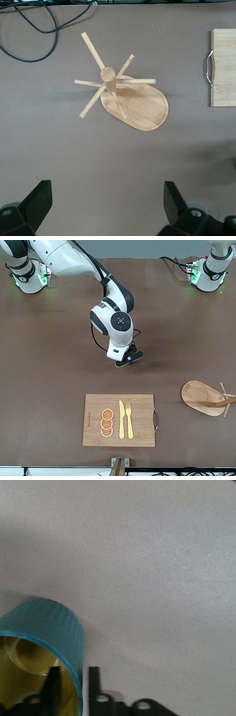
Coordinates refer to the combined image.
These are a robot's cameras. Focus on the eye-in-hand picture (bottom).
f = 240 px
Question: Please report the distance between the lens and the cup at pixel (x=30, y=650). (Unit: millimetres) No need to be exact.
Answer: 204

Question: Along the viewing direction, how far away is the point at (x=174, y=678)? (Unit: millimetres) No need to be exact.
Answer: 234

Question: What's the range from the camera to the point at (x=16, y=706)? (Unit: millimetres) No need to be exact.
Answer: 112

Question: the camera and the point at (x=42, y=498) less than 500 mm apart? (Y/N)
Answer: Y

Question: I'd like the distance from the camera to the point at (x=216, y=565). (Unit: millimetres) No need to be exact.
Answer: 217

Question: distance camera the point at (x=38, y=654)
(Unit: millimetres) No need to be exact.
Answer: 205

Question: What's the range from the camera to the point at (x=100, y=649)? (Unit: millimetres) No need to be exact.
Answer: 218

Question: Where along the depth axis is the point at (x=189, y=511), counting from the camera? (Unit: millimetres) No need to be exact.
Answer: 203

